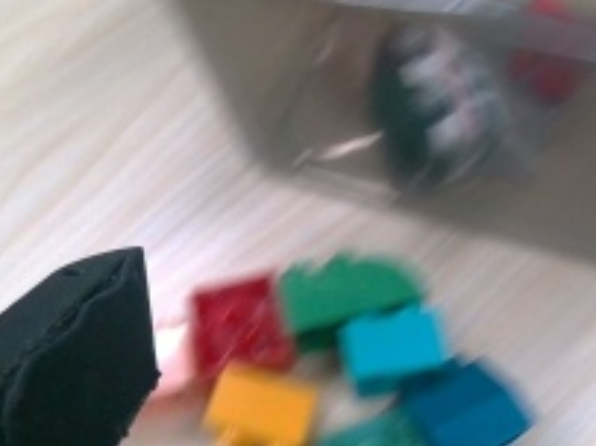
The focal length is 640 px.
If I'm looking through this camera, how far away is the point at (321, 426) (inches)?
Approximately 8.8 in

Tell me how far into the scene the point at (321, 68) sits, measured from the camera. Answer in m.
Approximately 0.201 m

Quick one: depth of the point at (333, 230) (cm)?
Approximately 26.0 cm

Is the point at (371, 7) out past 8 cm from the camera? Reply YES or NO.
YES

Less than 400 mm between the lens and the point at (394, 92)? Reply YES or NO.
YES

